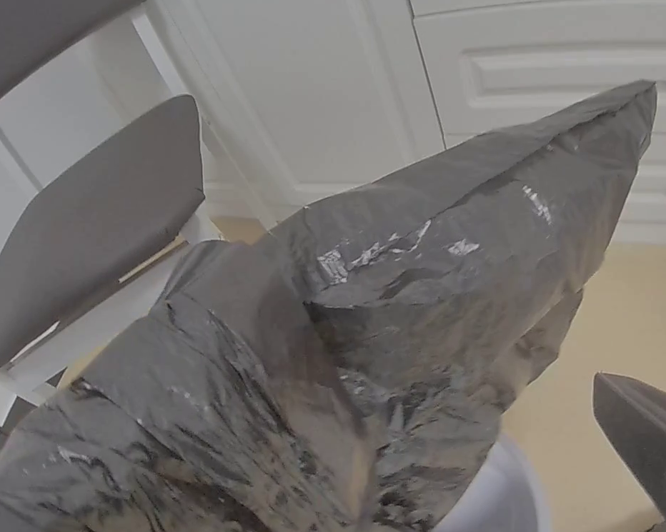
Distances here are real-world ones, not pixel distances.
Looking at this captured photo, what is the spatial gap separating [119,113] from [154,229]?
72.7cm

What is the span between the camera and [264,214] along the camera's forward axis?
0.83 meters

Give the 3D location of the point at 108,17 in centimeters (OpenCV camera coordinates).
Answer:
(-37.1, -35.8, 46.4)

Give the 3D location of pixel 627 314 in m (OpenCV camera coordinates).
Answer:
(0.461, 0.097, 0.478)

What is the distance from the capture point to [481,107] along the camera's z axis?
1.432ft

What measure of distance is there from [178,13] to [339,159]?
37.4 centimetres

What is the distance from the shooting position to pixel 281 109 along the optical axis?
60.6 cm

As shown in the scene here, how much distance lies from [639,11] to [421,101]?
0.30 meters

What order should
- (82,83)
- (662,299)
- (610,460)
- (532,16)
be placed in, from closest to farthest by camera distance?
(532,16) < (610,460) < (662,299) < (82,83)

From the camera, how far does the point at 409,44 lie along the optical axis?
1.329ft

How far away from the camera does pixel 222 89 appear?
0.62 m

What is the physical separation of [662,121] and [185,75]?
30.66 inches

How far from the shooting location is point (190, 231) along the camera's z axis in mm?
357

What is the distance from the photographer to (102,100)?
2.680 ft

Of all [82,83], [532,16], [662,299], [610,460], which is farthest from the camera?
[82,83]

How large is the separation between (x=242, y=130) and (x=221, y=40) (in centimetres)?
19.6

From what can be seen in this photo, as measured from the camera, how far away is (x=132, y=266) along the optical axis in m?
0.33

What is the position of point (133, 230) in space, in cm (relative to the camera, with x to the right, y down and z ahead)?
(-18.6, -2.7, 33.3)

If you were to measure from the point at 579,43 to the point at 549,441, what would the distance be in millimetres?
526

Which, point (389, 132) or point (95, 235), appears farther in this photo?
point (389, 132)

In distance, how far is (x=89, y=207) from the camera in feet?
1.35

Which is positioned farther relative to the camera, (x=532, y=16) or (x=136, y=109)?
(x=136, y=109)

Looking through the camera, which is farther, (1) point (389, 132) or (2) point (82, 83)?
(2) point (82, 83)
